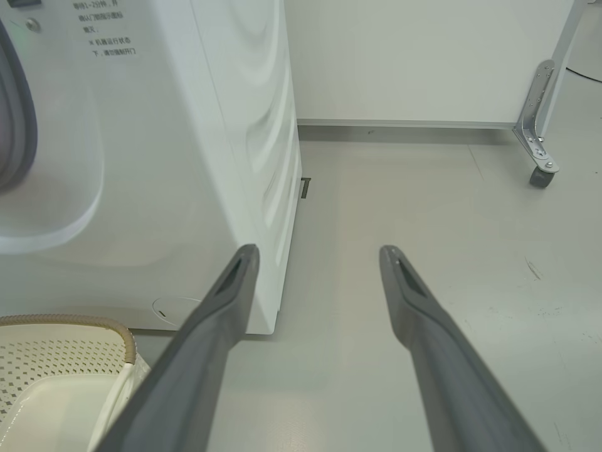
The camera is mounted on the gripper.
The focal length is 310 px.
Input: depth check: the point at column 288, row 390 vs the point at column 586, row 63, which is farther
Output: The point at column 586, row 63
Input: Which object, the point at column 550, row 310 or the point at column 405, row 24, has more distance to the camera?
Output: The point at column 405, row 24
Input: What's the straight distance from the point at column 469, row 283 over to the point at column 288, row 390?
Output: 13.9 inches
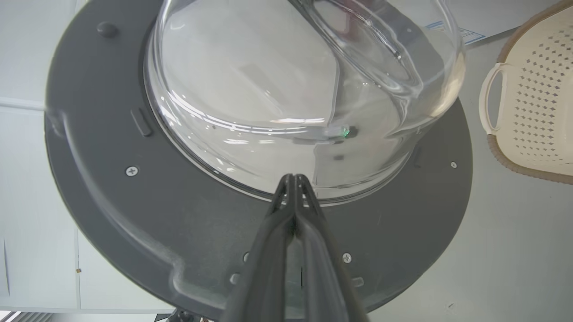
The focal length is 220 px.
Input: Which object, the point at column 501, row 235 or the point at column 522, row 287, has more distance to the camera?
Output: The point at column 501, row 235
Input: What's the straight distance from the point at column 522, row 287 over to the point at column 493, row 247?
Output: 3.1 inches
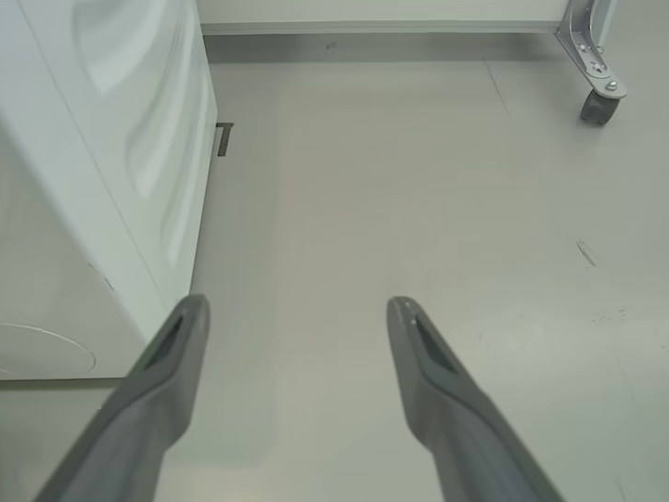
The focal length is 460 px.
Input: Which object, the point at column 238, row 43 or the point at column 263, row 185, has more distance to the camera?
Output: The point at column 238, row 43
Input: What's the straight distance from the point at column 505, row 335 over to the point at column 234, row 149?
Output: 16.9 inches
